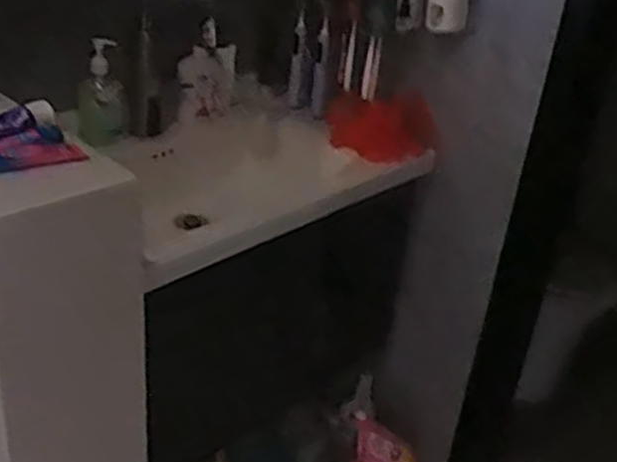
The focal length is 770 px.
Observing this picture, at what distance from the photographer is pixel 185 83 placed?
152.7 cm

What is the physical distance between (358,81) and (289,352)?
65.5cm

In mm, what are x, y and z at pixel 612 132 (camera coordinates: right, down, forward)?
(647, -209, 1610)

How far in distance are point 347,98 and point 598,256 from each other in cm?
77.8

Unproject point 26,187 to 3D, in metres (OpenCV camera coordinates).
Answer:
(-0.281, -0.043, 0.777)

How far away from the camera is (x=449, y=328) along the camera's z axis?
1.959m

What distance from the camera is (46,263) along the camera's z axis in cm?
95.6

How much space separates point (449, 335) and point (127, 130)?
3.146 feet

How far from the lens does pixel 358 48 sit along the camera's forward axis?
4.837ft

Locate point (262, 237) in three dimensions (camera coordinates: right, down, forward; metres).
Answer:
(-0.074, 0.010, 1.227)

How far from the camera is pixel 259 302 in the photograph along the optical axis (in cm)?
168.9

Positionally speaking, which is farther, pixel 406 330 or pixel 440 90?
pixel 406 330

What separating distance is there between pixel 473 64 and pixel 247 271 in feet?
2.040

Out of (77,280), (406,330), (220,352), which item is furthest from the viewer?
(406,330)

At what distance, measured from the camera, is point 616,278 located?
1.983 meters

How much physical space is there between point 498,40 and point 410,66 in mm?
183

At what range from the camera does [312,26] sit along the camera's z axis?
1.519 m

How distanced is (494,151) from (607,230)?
421mm

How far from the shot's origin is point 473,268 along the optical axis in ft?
6.072

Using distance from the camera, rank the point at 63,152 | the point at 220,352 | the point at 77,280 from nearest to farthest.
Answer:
1. the point at 63,152
2. the point at 77,280
3. the point at 220,352

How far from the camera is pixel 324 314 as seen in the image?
177.1 centimetres

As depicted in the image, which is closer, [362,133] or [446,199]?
[362,133]
